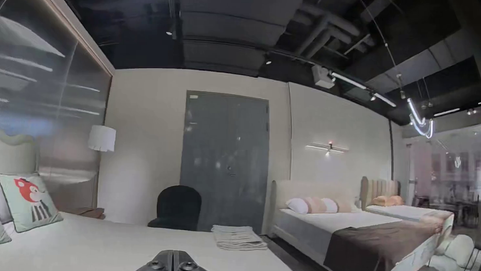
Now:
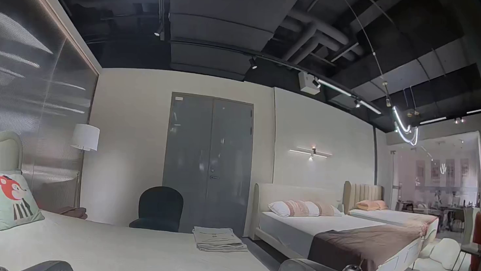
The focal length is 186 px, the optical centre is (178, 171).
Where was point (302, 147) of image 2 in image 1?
[318, 142]
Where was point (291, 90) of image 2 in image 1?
[306, 85]
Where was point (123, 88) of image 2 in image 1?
[138, 88]
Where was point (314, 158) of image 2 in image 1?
[330, 154]
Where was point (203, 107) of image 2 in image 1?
[218, 105]
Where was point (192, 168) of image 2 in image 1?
[208, 167]
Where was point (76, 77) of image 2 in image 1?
[89, 79]
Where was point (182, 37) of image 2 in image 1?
[195, 35]
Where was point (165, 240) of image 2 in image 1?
[185, 239]
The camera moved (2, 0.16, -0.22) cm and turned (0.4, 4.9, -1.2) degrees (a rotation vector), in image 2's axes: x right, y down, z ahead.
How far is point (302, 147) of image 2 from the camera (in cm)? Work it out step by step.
Match in image 1: (318, 142)
Lens distortion: too large to triangulate
Depth ≈ 296.7 cm
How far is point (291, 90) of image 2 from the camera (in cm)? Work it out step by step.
Match in image 1: (306, 85)
Lens distortion: too large to triangulate
Depth ≈ 303.9 cm
